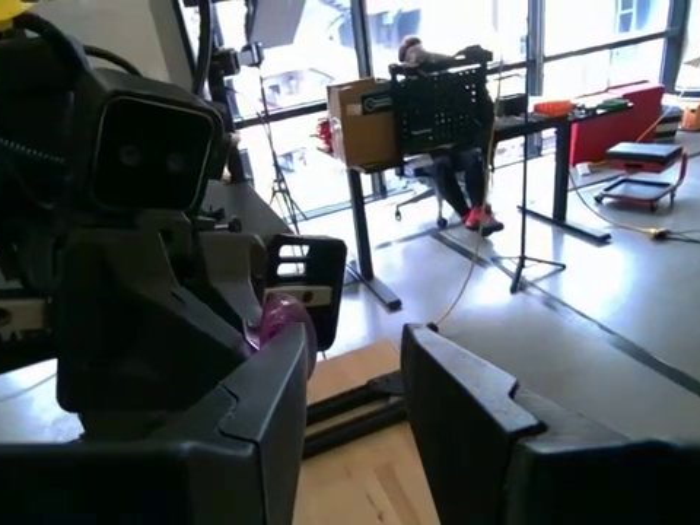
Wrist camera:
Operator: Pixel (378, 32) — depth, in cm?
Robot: About 360.2 centimetres.
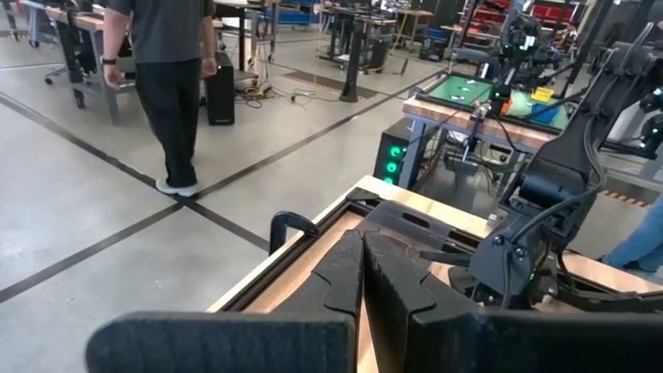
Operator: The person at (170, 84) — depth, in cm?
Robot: About 181.5 centimetres.
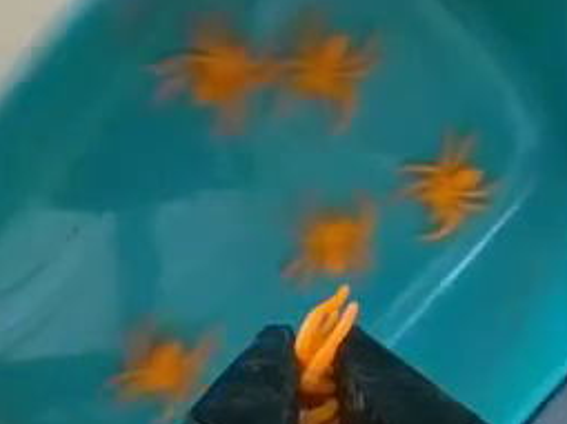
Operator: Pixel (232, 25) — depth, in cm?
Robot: About 18.2 centimetres.
